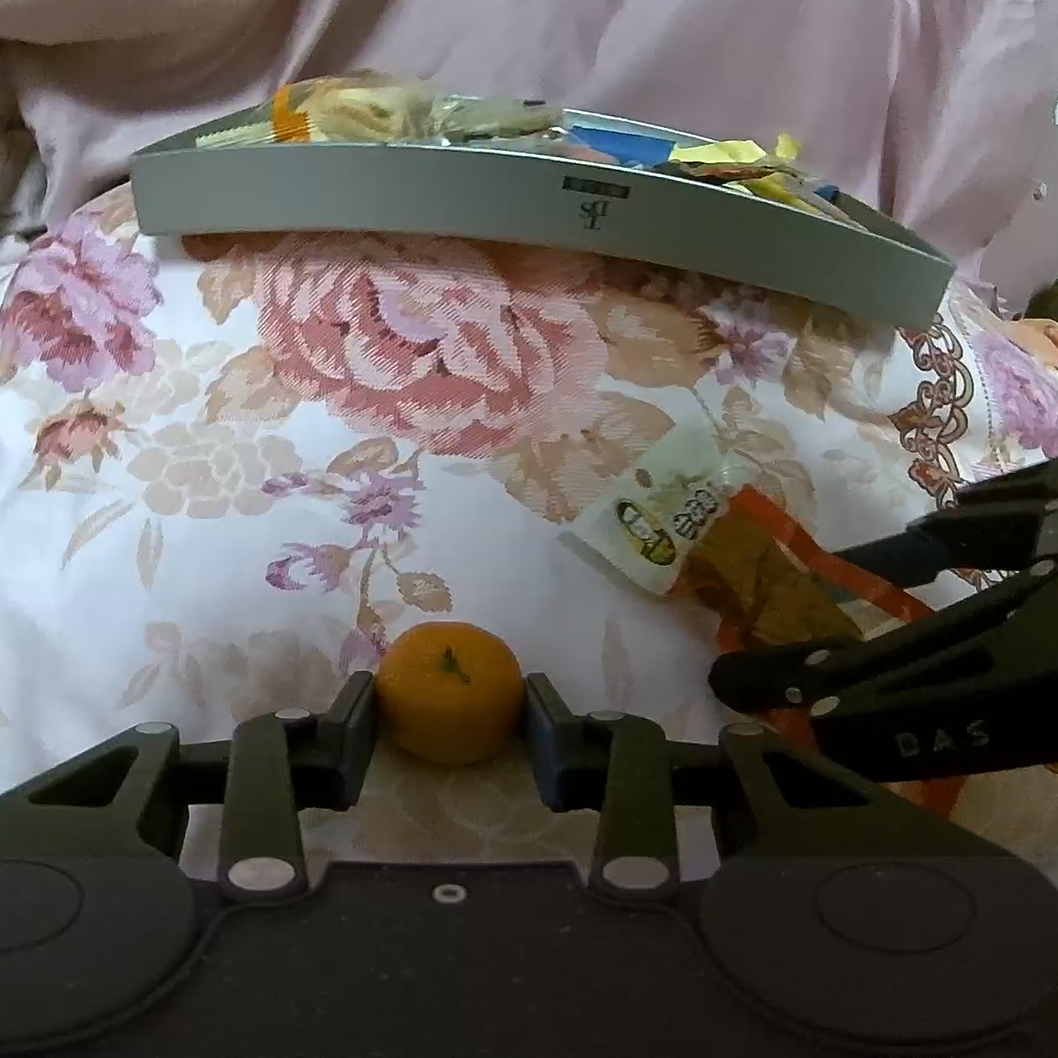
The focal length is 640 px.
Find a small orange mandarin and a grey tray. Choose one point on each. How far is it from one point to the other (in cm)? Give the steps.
Small orange mandarin: at (449, 689), depth ≈ 13.5 cm
Grey tray: at (528, 205), depth ≈ 20.4 cm
Difference in the image plane ≈ 15.3 cm
Depth difference = 20.4 − 13.5 = 6.9 cm
Total distance = √(difference in the image plane² + depth difference²) = √(15.3² + 6.9²) = 16.8 cm
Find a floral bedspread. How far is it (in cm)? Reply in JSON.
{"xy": [102, 504], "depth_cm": 20.4}
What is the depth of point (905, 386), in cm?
24.2
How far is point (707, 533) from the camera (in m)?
0.210
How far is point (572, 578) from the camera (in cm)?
19.9
